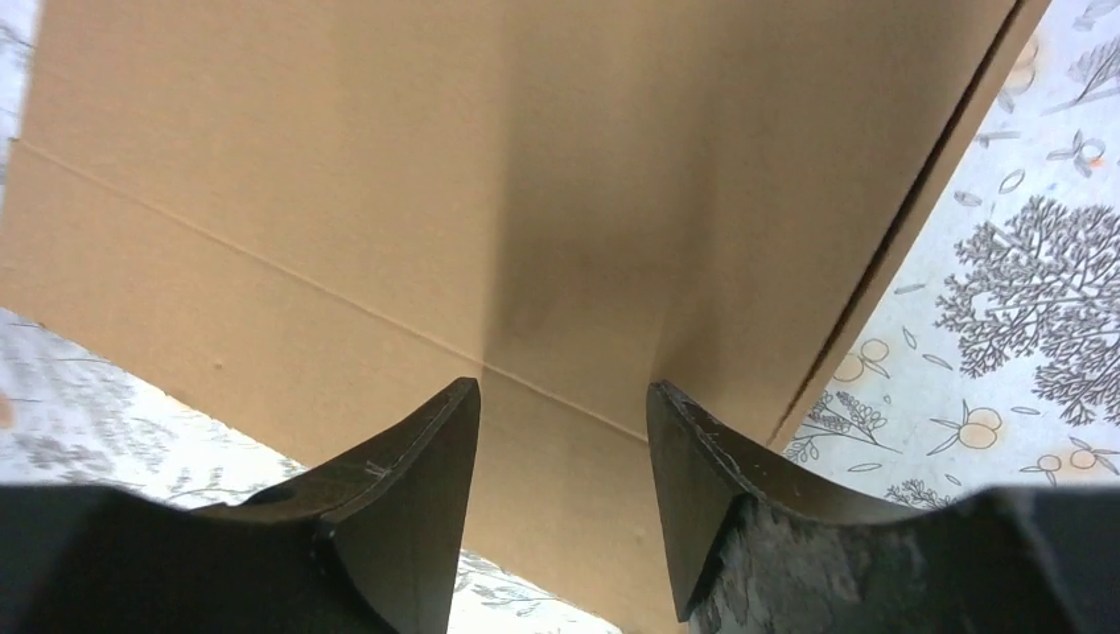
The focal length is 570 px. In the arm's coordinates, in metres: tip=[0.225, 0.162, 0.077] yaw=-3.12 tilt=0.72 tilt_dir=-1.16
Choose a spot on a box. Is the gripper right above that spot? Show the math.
Box: pixel (359, 198)
Spot straight below the gripper: (575, 380)
Error right in the picture ≈ -0.065 m
Error up in the picture ≈ 0.050 m
Picture right, in the arm's axes = (cos(yaw), sin(yaw)) = (cos(-3.12), sin(-3.12)) = (-1.000, -0.022)
Picture up, in the arm's axes = (-sin(yaw), cos(yaw)) = (0.022, -1.000)
Move = error right * picture right + error up * picture up = -0.065 * (-1.000, -0.022) + 0.050 * (0.022, -1.000) = (0.066, -0.049) m
Goal = tip + move = (0.225, 0.162) + (0.066, -0.049) = (0.291, 0.113) m
Length of the move = sqrt(0.066^2 + (-0.049)^2) = 0.082 m
Lined up (within 0.02 m)? 0.082 >= 0.02, so no
